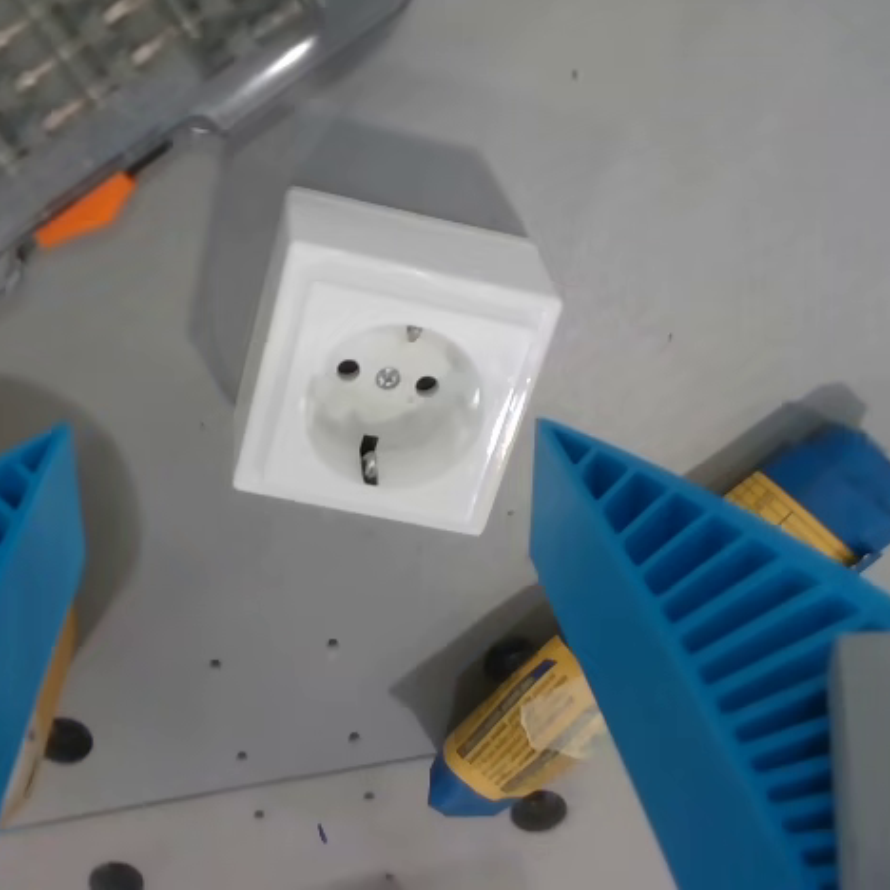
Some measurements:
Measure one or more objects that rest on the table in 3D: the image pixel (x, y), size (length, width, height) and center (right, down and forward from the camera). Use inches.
- white power socket: [394, 362]; [2.4, 2.4, 2.0]; [-0.6, -0.9, 10.8] in

